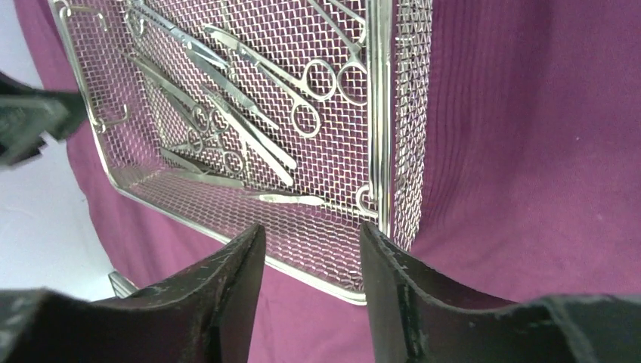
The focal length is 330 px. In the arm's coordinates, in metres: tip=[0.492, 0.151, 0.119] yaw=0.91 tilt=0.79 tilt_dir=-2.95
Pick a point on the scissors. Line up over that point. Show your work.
Scissors: pixel (270, 69)
Spot straight below the gripper: (396, 175)
Gap right in the picture ≈ -0.107 m
Gap up in the picture ≈ 0.063 m
Picture right, in the arm's axes = (cos(yaw), sin(yaw)) = (cos(0.91), sin(0.91)) = (0.614, 0.790)
Picture up, in the arm's axes = (-sin(yaw), cos(yaw)) = (-0.790, 0.614)
Move = gap right · picture right + gap up · picture up = -0.107 · (0.614, 0.790) + 0.063 · (-0.790, 0.614) = (-0.115, -0.046) m
Goal = tip + move = (0.492, 0.151) + (-0.115, -0.046) = (0.377, 0.105) m
Distance to move = √((-0.115)² + (-0.046)²) = 0.124 m
Lined up before the move (within 0.02 m)? 0.124 ≥ 0.02, so no
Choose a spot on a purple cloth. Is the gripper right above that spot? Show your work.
Purple cloth: pixel (531, 232)
Spot straight below the gripper: (396, 175)
Gap right in the picture ≈ 0.080 m
Gap up in the picture ≈ -0.015 m
Picture right, in the arm's axes = (cos(yaw), sin(yaw)) = (cos(0.91), sin(0.91)) = (0.614, 0.790)
Picture up, in the arm's axes = (-sin(yaw), cos(yaw)) = (-0.790, 0.614)
Move = gap right · picture right + gap up · picture up = 0.080 · (0.614, 0.790) + (-0.015) · (-0.790, 0.614) = (0.061, 0.054) m
Goal = tip + move = (0.492, 0.151) + (0.061, 0.054) = (0.553, 0.205) m
Distance to move = √(0.061² + 0.054²) = 0.081 m
Lined up (within 0.02 m)? 0.081 ≥ 0.02, so no
